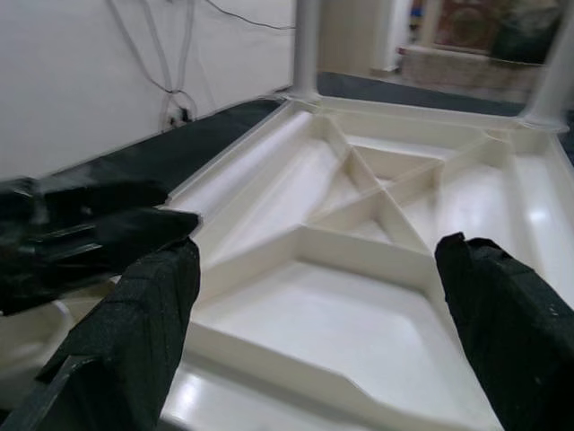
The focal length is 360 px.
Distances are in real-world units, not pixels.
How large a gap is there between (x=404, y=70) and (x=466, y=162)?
70.4cm

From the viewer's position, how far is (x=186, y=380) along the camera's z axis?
18.0 centimetres

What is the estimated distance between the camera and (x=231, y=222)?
0.926 ft

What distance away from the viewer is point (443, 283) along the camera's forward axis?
10.1 centimetres

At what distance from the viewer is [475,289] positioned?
84 mm

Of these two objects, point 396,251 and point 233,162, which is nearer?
point 396,251

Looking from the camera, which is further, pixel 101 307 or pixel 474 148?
pixel 474 148

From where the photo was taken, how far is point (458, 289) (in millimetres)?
92

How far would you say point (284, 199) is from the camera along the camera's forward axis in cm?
32.3

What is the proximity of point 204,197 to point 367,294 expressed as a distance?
140mm

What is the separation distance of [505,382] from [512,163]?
35.3 centimetres

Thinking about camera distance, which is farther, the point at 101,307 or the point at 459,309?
the point at 459,309

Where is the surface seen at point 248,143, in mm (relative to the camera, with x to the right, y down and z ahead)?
(-45, -73, 373)

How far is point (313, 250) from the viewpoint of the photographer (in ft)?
0.839

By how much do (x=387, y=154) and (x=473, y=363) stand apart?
0.294 meters

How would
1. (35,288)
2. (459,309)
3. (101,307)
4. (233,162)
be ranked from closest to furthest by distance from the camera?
(101,307) → (459,309) → (35,288) → (233,162)

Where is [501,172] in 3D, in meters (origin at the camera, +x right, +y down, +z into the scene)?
(0.210, -0.041, 0.360)

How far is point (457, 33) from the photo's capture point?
0.909 metres

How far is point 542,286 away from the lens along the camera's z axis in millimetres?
71

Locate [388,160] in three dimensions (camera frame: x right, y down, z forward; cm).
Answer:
(9.6, -5.3, 35.8)

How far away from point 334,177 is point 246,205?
0.310ft

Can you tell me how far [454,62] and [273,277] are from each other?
0.894m

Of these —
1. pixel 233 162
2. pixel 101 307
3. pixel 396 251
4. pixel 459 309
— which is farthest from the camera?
pixel 233 162
